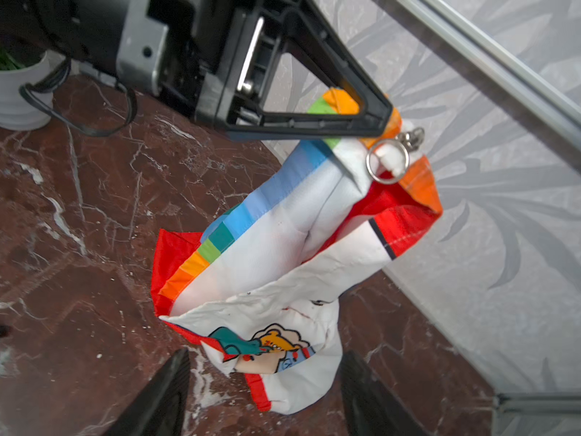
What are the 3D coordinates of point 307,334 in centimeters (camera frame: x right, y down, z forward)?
(1.8, 12.3, 28.0)

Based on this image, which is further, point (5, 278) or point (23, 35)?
point (5, 278)

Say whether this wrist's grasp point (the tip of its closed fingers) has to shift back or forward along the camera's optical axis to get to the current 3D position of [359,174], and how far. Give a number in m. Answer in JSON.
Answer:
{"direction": "forward", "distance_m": 0.043}

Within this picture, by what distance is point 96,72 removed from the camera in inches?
4.13

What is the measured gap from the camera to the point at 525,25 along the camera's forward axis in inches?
15.00

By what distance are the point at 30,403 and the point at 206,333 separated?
227 millimetres

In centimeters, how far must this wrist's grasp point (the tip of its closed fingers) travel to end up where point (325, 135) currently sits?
9.7

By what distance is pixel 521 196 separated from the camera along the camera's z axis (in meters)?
0.465

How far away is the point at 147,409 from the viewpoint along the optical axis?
6.1cm

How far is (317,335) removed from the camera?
0.956 ft

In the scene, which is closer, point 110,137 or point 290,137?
point 290,137

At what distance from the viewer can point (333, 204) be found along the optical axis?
0.520 ft

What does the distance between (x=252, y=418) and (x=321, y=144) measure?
14.66 inches

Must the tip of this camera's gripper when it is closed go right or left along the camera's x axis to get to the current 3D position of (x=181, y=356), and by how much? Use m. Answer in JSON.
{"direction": "left", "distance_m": 0.027}

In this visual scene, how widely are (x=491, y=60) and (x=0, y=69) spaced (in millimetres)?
707

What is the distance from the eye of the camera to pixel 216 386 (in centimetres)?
34.2

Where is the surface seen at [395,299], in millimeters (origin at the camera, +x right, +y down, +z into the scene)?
(238, 177, 599)

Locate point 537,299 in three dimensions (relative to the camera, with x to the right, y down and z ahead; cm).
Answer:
(45.9, 14.3, 51.7)

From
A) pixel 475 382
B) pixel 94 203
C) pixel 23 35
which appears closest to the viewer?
pixel 23 35

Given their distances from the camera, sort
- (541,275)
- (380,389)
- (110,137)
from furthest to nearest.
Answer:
1. (541,275)
2. (110,137)
3. (380,389)

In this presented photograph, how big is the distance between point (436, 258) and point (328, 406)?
1.248ft

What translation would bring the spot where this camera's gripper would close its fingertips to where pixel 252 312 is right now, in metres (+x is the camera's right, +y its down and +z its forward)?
(-0.022, 0.026, 0.120)

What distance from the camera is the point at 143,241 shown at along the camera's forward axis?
392 mm

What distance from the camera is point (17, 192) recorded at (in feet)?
1.107

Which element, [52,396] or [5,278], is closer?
[52,396]

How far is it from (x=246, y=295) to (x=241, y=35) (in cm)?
16.0

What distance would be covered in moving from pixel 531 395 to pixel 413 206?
0.725 meters
